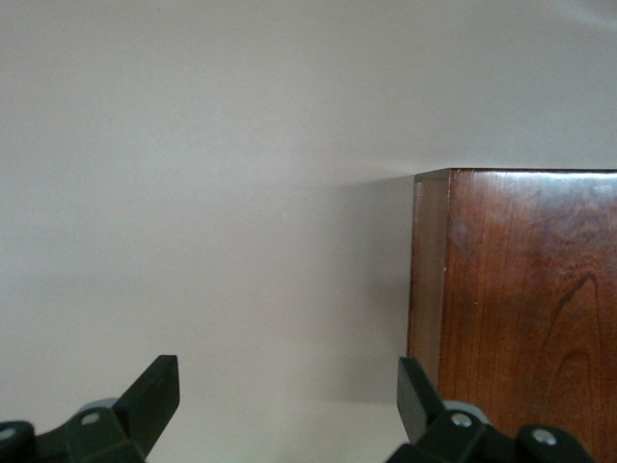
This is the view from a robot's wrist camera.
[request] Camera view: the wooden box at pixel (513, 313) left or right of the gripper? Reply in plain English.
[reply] The wooden box at pixel (513, 313)? right.
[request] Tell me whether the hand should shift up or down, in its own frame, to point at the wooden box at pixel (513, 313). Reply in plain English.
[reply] Go down.
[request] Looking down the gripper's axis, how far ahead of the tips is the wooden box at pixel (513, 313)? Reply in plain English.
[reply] It's 25.5 cm.
